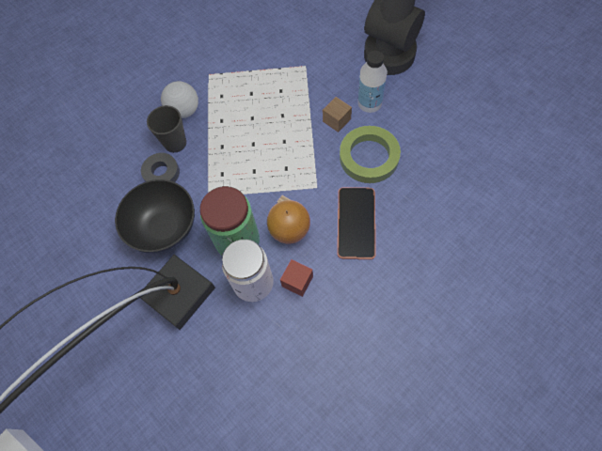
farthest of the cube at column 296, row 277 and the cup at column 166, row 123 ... the cup
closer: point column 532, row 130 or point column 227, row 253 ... point column 227, row 253
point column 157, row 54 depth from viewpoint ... 1.138m
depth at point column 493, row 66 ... 1.080m
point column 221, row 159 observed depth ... 1.020m
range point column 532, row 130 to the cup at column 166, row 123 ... 0.724m
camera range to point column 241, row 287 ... 0.820m
